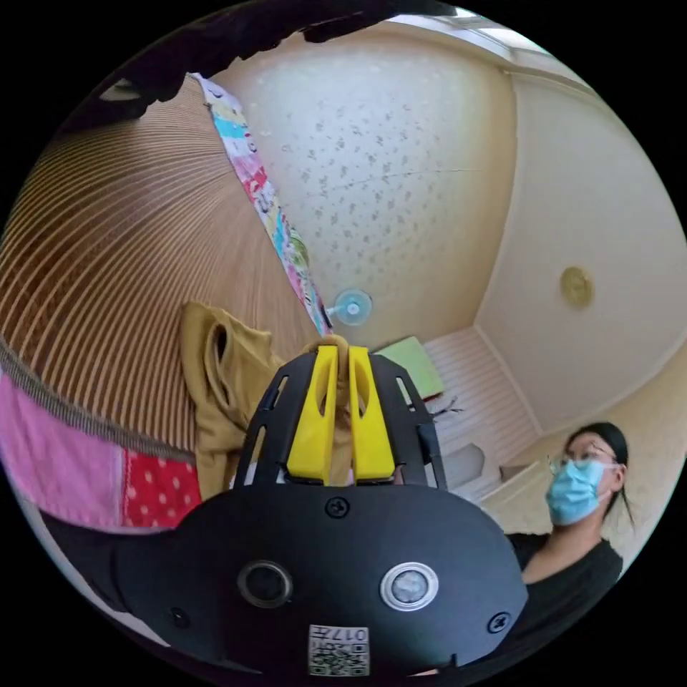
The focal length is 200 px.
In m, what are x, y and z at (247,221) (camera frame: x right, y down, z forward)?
(-0.312, -0.401, 0.505)

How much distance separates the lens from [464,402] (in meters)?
2.525

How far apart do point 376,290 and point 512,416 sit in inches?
103.06

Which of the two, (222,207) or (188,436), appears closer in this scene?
(188,436)

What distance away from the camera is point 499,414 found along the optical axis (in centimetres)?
228.9

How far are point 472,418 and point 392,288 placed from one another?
2050mm

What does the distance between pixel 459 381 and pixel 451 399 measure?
320 millimetres

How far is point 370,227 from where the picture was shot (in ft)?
5.087

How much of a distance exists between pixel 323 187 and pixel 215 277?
140.5 centimetres

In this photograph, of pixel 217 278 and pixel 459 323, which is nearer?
pixel 217 278

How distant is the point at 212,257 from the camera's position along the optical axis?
0.286m

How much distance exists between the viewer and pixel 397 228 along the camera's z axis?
1605 mm

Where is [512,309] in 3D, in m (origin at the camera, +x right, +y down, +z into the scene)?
(2.212, -0.547, 2.125)

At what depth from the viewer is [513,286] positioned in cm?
196.9

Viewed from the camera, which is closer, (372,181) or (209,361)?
(209,361)

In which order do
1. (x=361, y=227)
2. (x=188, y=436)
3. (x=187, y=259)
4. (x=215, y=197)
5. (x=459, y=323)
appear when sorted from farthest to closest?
1. (x=459, y=323)
2. (x=361, y=227)
3. (x=215, y=197)
4. (x=187, y=259)
5. (x=188, y=436)

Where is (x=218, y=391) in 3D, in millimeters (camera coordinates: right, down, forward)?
(-124, 40, 169)

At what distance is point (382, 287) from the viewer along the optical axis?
2117 mm

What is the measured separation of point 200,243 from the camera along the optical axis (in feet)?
0.833

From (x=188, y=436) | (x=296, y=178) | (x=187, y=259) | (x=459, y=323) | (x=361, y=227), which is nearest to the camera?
(x=188, y=436)

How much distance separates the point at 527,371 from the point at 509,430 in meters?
0.860

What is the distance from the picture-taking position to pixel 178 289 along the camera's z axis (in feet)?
0.628

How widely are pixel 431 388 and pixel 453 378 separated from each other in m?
0.521
